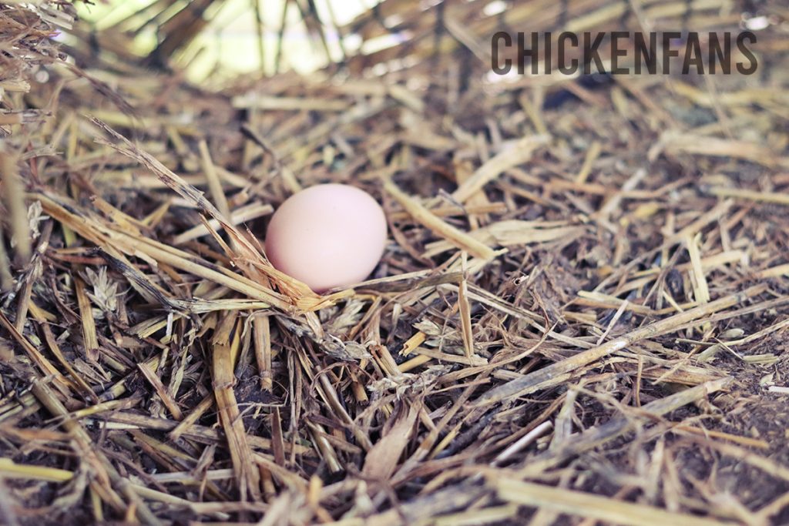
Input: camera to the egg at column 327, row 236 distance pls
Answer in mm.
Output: ~424 mm
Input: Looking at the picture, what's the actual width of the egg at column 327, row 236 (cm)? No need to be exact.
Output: ~4 cm
